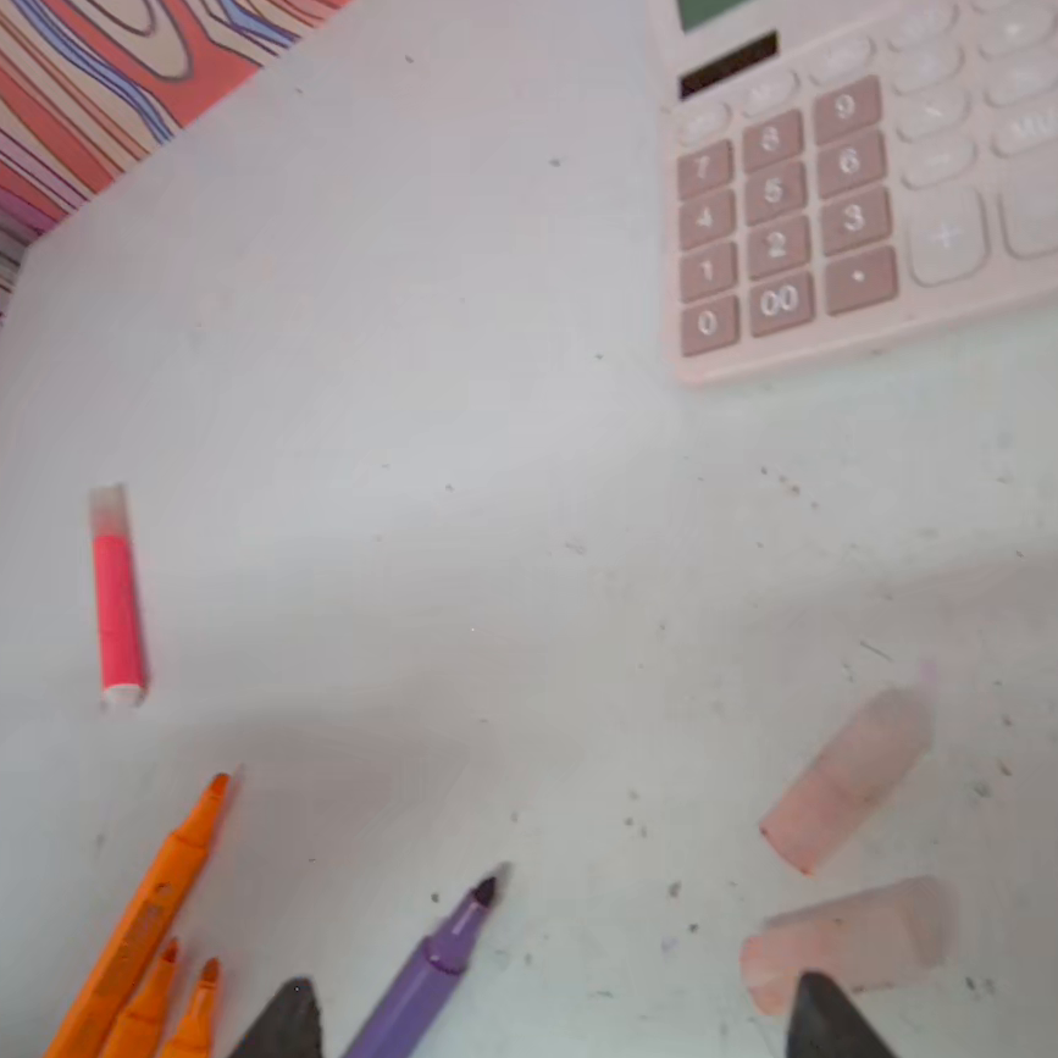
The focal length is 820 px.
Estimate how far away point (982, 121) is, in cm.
21.0
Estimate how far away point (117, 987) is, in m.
0.299
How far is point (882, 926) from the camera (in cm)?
17.8
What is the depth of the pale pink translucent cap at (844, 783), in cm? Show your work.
Actual span ≈ 4.9 cm
Opposite edges: (781, 855), (924, 694)
Span in the image = sqrt((924 - 781)^2 + (855 - 694)^2) = 215 px
Depth = focal length * actual span / span in the image = 820 * 4.9 / 215 = 18.7 cm
